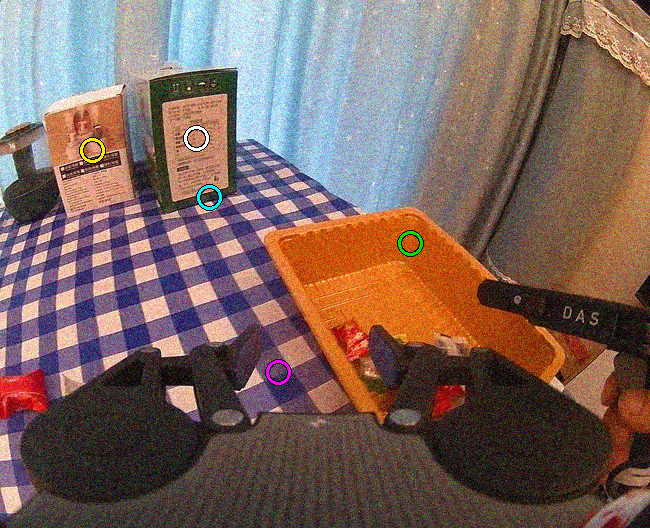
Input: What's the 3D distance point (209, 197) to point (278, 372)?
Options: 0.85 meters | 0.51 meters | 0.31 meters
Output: 0.31 meters
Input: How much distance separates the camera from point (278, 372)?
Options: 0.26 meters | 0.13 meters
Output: 0.26 meters
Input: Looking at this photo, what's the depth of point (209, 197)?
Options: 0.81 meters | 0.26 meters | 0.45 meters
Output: 0.45 meters
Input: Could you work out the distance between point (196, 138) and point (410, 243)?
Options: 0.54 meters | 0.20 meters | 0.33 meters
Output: 0.33 meters
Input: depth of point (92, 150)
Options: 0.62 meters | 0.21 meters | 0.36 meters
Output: 0.36 meters
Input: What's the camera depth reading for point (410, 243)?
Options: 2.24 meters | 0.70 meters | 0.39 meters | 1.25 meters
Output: 0.39 meters
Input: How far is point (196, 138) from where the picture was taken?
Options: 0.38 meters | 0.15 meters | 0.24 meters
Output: 0.38 meters
